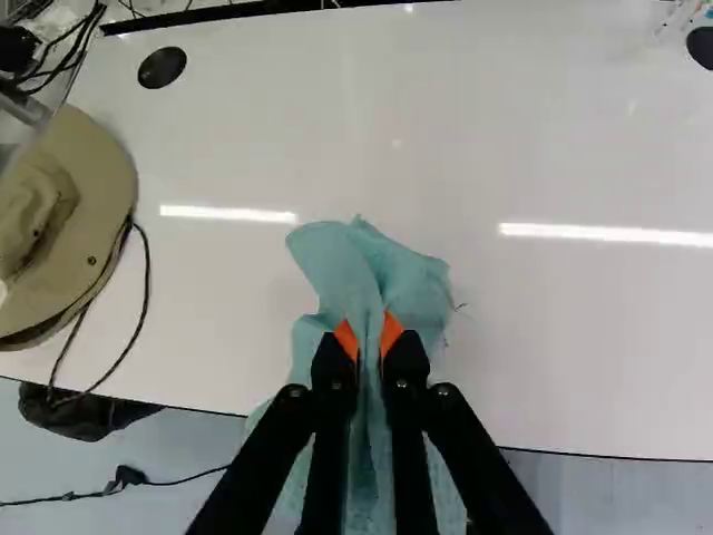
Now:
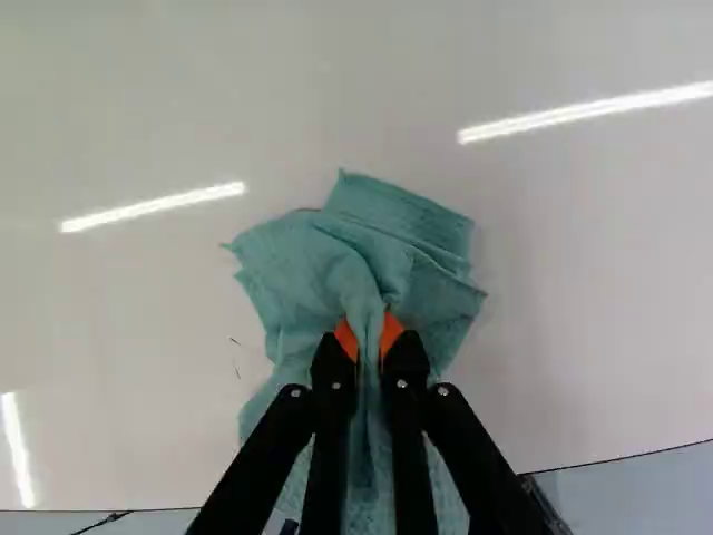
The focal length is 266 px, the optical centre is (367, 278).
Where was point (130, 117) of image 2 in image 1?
[365, 131]
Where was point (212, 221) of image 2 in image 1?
[408, 207]
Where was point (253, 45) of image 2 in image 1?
[463, 112]
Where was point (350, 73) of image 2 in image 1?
[526, 143]
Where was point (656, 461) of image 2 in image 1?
out of view
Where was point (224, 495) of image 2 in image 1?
on the gripper
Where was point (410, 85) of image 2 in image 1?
[566, 159]
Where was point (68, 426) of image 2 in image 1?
[232, 328]
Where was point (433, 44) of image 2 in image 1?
[584, 140]
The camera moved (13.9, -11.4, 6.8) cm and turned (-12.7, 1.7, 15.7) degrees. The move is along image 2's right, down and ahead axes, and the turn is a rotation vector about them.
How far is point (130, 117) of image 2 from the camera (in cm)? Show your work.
Same point in image 1: (365, 131)
Lens distortion: small
Corrected for the turn = (365, 131) rotated by (12.7, -1.7, -15.7) degrees = (301, 50)
Shift in x = 301 − 130 = 171 px
Pixels from centre = 301 − 367 = -66 px
Depth = (focal length × move right − pixels from centre × move ahead) / shift = (266 × 13.9 − (-66) × 6.8) / 171 = (3697.4 − (-448.8)) / 171 = 4146.2 / 171 = 24.2 cm
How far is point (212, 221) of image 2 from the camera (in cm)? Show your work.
Same point in image 1: (408, 207)
Lens distortion: small
Corrected for the turn = (408, 207) rotated by (12.7, -1.7, -15.7) degrees = (372, 131)
Shift in x = 372 − 212 = 160 px
Pixels from centre = 372 − 367 = 5 px
Depth = (focal length × move right − pixels from centre × move ahead) / shift = (266 × 13.9 − 5 × 6.8) / 160 = (3697.4 − 34) / 160 = 3663.4 / 160 = 22.9 cm
